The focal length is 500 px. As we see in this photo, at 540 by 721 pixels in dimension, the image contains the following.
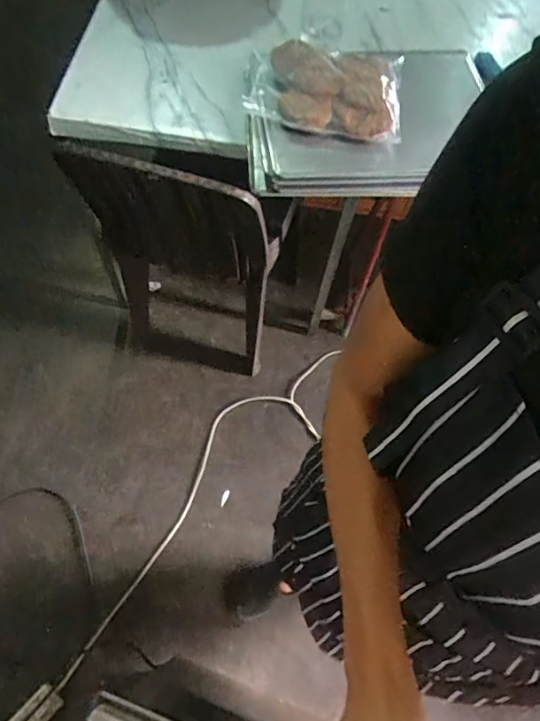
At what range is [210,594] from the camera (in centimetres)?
119.3

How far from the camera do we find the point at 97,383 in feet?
4.71

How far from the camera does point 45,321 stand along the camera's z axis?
159.5 centimetres

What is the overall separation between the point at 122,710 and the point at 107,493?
88.9 centimetres

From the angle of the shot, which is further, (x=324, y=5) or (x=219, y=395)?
(x=219, y=395)

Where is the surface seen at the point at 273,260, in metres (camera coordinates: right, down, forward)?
(0.008, -0.245, 1.230)

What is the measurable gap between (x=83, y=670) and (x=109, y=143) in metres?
1.12

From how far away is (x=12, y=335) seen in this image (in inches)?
62.95

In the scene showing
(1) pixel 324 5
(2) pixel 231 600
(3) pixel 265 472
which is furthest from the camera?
(3) pixel 265 472

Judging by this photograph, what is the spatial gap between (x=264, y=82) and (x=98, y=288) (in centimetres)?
87.2

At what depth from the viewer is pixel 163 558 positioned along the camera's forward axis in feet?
3.97

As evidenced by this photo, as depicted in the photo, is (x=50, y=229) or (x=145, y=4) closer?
(x=145, y=4)

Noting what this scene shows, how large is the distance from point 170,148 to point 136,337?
2.193 ft

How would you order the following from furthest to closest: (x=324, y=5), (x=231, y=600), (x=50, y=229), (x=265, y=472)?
(x=50, y=229) → (x=265, y=472) → (x=231, y=600) → (x=324, y=5)

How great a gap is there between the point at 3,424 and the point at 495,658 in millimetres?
1329

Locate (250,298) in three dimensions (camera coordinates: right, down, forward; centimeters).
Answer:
(-5.9, -18.3, 148.5)

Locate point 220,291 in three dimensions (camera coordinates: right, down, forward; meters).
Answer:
(-0.153, -0.213, 1.554)

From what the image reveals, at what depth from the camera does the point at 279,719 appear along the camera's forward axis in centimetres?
105.7

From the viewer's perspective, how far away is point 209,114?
96.3cm

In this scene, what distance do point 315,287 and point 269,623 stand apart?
0.93 meters

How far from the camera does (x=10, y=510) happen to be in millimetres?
1254

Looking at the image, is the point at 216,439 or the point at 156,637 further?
the point at 216,439

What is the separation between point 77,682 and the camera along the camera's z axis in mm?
1100
